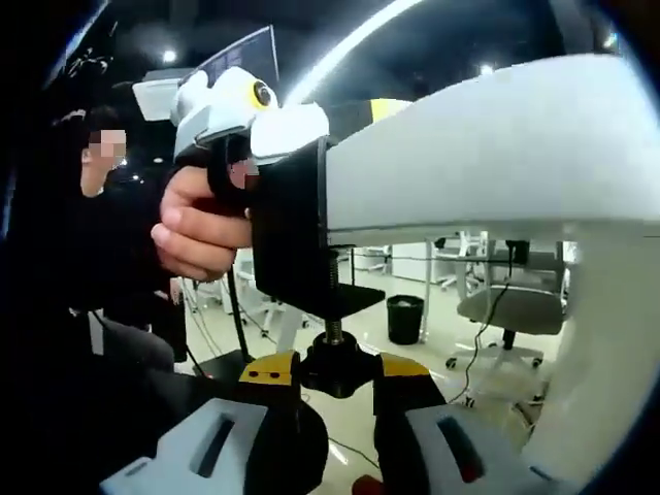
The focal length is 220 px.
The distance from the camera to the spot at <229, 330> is 1.474 metres.
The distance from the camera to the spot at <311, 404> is 0.764 metres.
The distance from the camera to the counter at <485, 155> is 0.024 metres.
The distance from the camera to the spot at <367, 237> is 0.052 metres.
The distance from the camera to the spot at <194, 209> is 0.104 metres.
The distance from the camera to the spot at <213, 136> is 0.086 metres.
